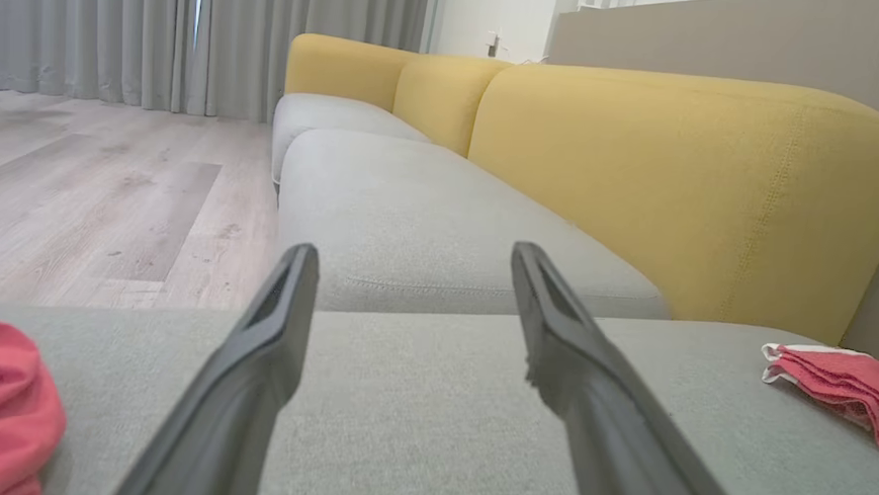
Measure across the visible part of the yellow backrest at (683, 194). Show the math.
Physical size: about 40.3 cm
Edges: (667, 300), (702, 77)
Size in the image = sqrt((702 - 667)^2 + (300 - 77)^2) = 226 px
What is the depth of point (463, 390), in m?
0.346
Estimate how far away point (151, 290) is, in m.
1.112
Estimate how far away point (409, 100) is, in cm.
243.5
